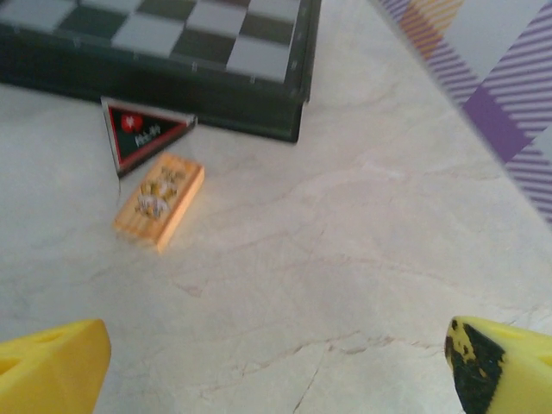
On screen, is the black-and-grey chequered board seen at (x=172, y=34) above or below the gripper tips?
above
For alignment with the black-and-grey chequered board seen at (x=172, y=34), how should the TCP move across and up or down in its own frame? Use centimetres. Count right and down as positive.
(-7.4, -7.7)
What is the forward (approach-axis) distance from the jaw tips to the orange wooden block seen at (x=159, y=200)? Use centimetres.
11.1
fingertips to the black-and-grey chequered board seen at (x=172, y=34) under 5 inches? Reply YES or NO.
NO
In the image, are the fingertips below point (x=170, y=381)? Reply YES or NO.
NO
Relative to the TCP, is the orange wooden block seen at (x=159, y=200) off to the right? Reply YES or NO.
NO
